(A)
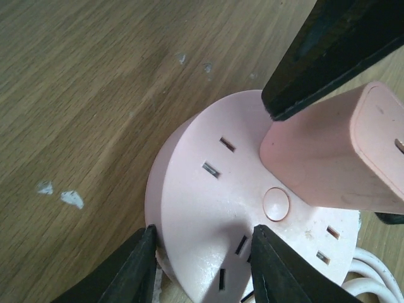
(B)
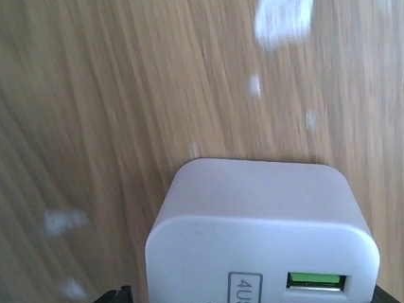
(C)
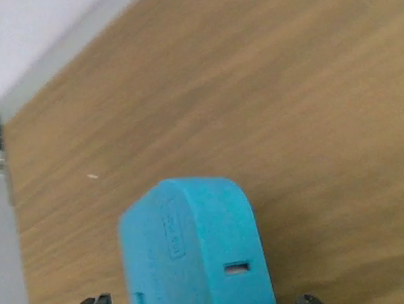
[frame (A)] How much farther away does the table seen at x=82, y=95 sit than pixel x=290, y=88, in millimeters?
41
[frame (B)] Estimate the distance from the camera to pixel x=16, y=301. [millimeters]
121
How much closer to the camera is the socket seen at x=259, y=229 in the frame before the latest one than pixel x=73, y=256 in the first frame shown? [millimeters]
28
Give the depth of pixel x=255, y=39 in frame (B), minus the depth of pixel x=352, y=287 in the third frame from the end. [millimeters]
-52
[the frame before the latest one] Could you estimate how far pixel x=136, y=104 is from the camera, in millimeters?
97
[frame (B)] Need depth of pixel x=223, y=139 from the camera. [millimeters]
99
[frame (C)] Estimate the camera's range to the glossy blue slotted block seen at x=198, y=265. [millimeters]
88
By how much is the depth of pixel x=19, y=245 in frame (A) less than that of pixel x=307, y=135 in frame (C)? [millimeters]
24
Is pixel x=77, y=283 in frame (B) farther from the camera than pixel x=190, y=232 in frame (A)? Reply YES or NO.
YES
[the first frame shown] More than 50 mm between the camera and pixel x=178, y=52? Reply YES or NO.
YES
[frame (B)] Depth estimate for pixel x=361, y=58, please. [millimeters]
91
